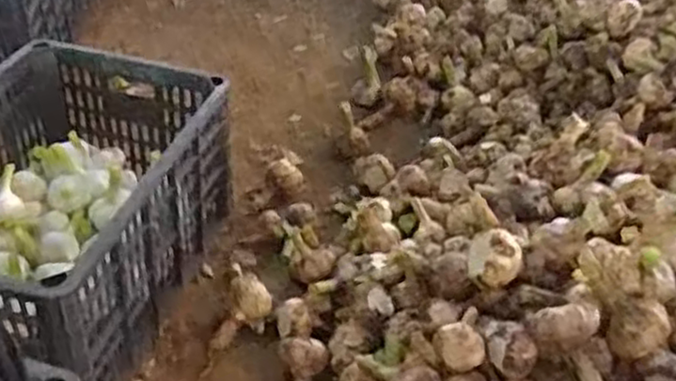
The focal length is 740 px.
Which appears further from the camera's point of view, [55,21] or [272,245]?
[55,21]

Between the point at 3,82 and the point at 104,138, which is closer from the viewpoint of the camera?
the point at 3,82

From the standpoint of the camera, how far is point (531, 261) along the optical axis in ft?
2.57

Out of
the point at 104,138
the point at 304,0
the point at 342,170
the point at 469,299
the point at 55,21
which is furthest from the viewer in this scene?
the point at 304,0

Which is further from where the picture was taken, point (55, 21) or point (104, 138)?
point (55, 21)

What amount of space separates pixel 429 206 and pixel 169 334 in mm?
370

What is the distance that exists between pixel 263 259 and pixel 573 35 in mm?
638

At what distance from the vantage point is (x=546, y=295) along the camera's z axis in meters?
0.76

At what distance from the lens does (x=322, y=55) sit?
140.1cm

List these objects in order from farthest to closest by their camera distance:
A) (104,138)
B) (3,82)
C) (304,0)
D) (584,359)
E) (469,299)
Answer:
(304,0) → (104,138) → (3,82) → (469,299) → (584,359)

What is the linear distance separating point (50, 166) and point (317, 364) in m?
0.43

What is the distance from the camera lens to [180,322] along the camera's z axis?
34.43 inches

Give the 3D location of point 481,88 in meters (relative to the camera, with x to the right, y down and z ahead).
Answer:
(0.236, -0.166, 1.236)

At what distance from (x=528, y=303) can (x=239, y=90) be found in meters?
0.75

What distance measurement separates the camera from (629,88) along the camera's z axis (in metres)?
1.09

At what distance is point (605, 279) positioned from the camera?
0.72 m

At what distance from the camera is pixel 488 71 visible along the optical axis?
49.10 inches

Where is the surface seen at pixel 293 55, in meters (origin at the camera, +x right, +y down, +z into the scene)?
(-0.083, -0.250, 1.383)

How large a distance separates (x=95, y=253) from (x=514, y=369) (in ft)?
1.34

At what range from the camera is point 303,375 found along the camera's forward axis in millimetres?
806

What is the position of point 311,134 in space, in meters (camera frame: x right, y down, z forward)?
(-0.044, -0.090, 1.209)

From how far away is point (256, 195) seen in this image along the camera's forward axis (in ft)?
3.56

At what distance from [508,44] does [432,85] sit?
14.3 cm
